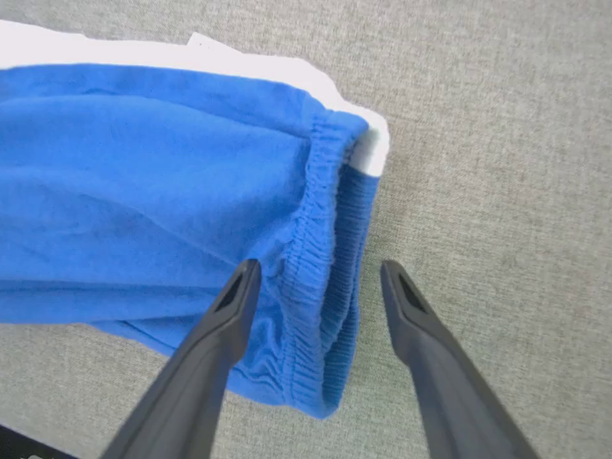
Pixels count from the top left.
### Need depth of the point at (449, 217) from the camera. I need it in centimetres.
about 14.0 centimetres

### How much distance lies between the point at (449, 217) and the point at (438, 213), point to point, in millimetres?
about 5 millimetres

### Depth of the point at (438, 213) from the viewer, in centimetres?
about 14.0 centimetres

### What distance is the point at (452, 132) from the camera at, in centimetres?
about 14.2 centimetres

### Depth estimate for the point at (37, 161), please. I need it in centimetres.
about 14.8 centimetres

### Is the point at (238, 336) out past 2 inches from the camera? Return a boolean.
true

